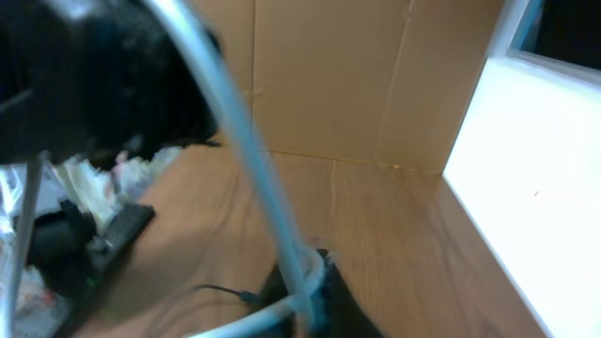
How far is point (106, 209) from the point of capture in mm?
1149

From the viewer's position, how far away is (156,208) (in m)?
0.677

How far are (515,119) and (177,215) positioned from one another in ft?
2.507

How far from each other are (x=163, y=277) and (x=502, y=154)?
2.443 ft

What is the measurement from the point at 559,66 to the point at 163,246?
2.780 ft

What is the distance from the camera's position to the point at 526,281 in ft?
1.845

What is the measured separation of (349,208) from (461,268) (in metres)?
0.264

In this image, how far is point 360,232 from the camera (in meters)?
0.675

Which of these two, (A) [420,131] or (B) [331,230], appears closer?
(B) [331,230]

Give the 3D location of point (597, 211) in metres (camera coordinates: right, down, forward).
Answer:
(0.445, 0.066, 0.448)

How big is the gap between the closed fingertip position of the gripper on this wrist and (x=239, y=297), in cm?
45.7

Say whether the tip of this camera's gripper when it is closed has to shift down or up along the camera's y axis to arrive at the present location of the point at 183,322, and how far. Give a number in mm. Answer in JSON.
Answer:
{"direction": "down", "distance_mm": 199}

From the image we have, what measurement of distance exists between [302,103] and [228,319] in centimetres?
60.7

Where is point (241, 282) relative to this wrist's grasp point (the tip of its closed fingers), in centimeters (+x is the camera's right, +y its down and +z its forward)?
(-9.7, 16.6, 43.5)

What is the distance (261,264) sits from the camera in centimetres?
56.8

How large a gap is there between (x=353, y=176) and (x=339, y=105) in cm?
20.7

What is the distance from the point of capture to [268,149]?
38.38 inches

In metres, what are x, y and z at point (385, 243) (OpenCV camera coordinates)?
(0.187, 0.163, 0.649)

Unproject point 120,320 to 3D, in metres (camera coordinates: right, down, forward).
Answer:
(-0.263, 0.228, 0.449)

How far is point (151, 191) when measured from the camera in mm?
734

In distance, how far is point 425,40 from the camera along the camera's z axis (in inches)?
30.47

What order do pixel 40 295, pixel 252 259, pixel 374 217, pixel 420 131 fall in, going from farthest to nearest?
pixel 420 131, pixel 374 217, pixel 252 259, pixel 40 295

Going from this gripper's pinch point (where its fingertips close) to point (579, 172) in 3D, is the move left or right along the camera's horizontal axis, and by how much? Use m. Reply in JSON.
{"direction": "right", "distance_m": 0.455}

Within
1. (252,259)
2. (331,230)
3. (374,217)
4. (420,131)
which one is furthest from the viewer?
(420,131)

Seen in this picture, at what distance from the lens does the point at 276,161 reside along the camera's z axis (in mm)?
912

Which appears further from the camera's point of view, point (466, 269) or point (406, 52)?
point (406, 52)

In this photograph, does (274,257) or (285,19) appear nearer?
(274,257)
